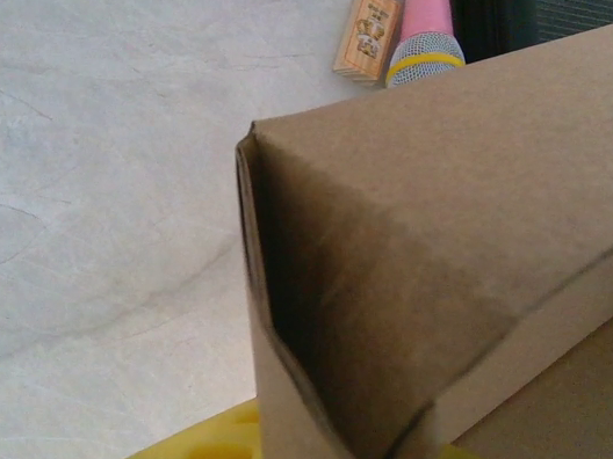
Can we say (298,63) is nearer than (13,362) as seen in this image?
No

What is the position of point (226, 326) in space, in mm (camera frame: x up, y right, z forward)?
(-59, -48, 274)

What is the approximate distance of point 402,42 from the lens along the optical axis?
0.306 metres

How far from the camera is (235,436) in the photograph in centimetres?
7.1

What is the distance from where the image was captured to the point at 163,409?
257mm

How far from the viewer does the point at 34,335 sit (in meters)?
0.235

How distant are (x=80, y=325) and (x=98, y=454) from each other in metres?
0.073

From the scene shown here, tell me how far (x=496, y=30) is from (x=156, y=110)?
22.5 centimetres

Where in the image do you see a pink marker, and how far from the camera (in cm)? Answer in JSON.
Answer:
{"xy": [430, 22], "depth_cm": 30.1}

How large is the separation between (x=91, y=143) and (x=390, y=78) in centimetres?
18.9

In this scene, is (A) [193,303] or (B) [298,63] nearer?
(A) [193,303]

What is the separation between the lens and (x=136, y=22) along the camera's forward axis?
0.873ft

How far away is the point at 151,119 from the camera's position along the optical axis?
10.46 inches

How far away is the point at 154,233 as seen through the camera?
26.2cm

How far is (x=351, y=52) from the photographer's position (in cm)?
30.3

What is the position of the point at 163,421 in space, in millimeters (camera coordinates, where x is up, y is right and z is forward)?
(-111, -83, 256)

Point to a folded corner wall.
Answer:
[315,351]

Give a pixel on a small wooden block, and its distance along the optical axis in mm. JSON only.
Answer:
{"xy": [366, 35], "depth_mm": 308}

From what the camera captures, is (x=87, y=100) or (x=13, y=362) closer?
(x=13, y=362)

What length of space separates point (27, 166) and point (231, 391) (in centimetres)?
17.1
